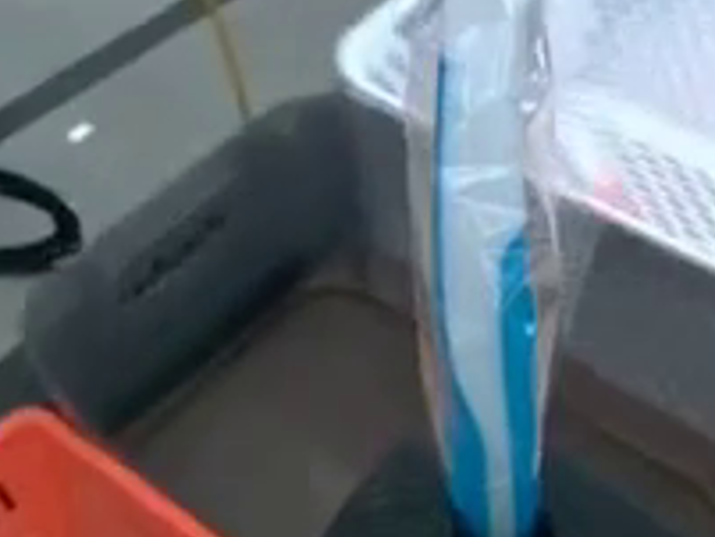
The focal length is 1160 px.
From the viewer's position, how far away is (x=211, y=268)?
0.38 m

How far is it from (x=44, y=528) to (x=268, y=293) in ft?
0.38

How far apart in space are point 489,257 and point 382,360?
1.046 ft

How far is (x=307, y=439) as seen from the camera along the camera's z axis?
38.5 cm

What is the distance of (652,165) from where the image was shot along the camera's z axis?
0.47 meters

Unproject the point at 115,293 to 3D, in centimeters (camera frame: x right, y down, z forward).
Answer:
(-7.3, 0.8, 35.0)

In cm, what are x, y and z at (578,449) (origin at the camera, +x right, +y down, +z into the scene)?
(7.3, 6.0, 37.8)

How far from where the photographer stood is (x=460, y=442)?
0.294 ft

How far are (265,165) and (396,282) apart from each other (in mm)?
73

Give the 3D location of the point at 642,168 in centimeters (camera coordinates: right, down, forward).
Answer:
(11.5, -4.0, 46.5)

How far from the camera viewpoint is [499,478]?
0.290ft

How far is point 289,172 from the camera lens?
0.39 meters

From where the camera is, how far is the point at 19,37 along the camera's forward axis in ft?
6.53

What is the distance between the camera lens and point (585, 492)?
92mm

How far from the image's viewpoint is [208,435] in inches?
15.24

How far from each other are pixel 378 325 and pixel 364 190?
1.93 inches

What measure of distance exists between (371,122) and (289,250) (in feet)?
0.19

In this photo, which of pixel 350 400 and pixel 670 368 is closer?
pixel 670 368

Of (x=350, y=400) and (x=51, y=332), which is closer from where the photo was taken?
(x=51, y=332)

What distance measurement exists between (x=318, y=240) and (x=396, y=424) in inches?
2.97
